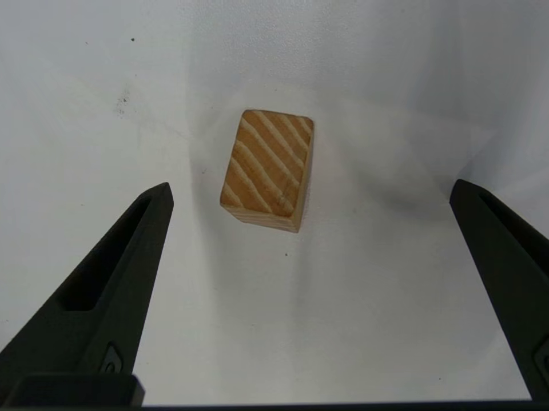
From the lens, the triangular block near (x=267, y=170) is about 12 centimetres away.
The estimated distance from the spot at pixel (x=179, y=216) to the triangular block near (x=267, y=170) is 6 centimetres.
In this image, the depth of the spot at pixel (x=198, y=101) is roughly 13 centimetres.
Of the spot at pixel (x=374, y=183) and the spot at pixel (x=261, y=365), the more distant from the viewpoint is the spot at pixel (x=261, y=365).
